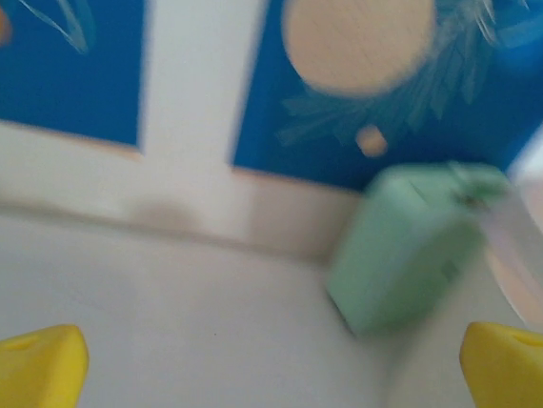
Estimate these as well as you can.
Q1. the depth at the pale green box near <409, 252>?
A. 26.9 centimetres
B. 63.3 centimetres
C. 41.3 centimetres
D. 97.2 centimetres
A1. C. 41.3 centimetres

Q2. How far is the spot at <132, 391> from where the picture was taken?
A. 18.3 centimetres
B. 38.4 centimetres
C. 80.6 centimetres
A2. B. 38.4 centimetres

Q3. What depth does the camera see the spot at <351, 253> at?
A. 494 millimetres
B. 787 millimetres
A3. A. 494 millimetres

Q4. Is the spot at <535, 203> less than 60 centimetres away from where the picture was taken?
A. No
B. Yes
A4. B. Yes

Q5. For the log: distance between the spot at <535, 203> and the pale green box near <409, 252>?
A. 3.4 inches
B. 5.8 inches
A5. B. 5.8 inches

